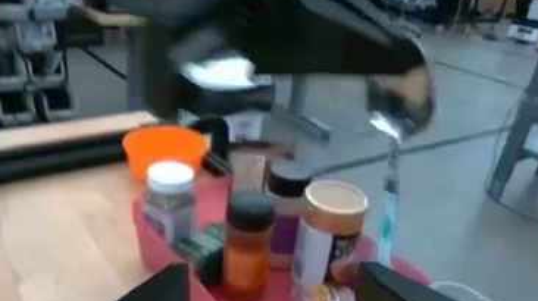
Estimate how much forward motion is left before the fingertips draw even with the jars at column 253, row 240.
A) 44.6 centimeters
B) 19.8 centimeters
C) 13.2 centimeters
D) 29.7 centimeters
D

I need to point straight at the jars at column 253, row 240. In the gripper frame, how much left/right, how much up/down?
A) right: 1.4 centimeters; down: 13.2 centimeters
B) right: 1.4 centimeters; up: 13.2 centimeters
A

